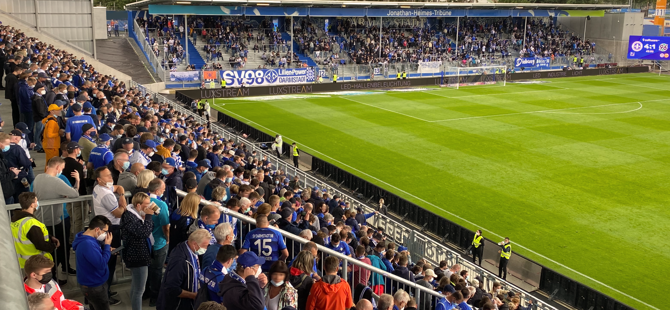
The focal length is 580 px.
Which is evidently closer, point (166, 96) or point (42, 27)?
point (42, 27)

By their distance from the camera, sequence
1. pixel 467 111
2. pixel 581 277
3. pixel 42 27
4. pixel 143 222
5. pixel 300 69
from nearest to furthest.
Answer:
pixel 143 222
pixel 581 277
pixel 42 27
pixel 467 111
pixel 300 69

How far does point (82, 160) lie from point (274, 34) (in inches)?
1812

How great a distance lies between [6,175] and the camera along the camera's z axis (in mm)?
8109

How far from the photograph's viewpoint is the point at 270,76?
47.0m

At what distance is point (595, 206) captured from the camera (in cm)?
2056

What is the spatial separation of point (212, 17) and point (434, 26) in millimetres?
25433

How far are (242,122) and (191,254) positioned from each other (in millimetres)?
24458

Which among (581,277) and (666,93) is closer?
(581,277)

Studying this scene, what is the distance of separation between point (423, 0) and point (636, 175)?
158ft

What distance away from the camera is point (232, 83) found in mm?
45656

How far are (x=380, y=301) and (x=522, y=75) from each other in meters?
54.3

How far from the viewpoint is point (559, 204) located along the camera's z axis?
2077 cm

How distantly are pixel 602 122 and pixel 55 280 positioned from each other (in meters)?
34.9

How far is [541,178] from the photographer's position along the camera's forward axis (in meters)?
23.9

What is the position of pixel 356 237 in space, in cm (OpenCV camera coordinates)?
(46, 174, 1213)

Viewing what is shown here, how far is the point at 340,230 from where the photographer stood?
10.5 metres

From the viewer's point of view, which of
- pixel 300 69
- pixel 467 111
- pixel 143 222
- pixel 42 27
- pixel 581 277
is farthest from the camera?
pixel 300 69

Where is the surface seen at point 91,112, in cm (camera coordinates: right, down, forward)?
(-485, -85, 1152)

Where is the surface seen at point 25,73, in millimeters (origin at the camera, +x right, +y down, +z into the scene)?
(-7315, -1912, 13672)

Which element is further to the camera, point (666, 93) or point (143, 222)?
point (666, 93)

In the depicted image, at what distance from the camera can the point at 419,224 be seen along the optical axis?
730 inches

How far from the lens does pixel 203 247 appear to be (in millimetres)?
5957
